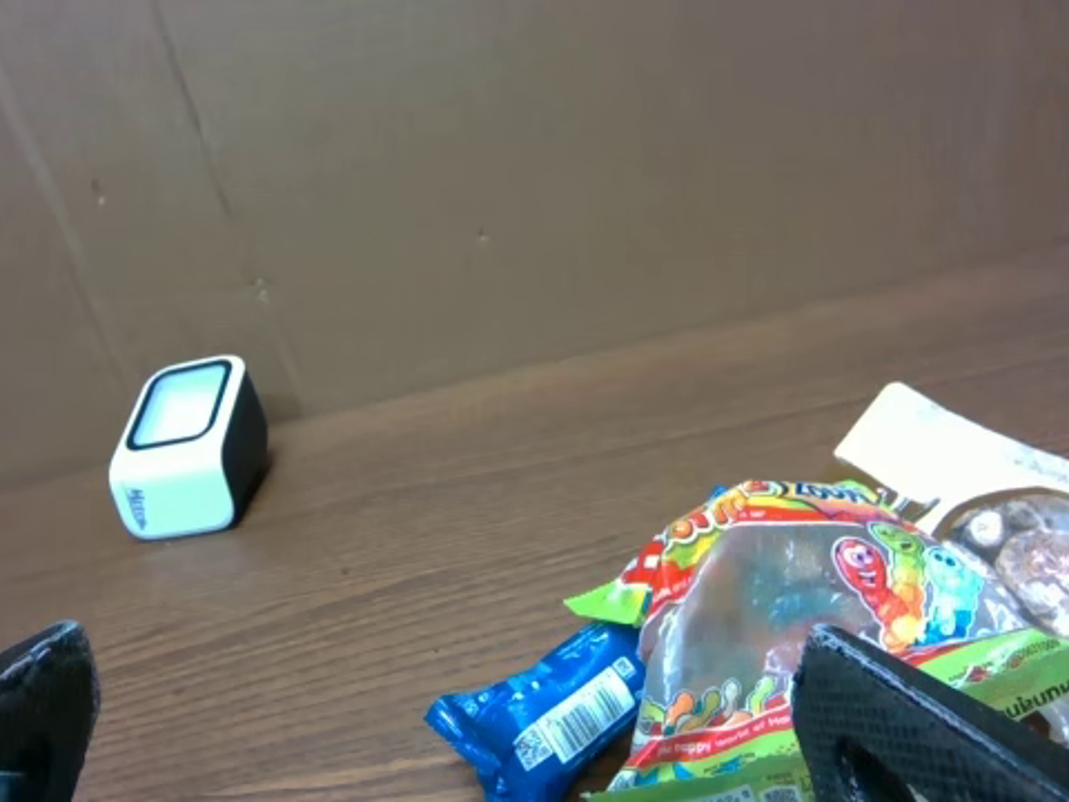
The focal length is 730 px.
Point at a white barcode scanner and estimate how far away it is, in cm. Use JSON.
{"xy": [192, 448], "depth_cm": 49.9}
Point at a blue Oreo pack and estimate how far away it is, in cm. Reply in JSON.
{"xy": [528, 727], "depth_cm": 25.9}
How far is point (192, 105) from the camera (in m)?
0.554
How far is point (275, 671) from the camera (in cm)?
36.9
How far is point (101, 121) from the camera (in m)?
0.560
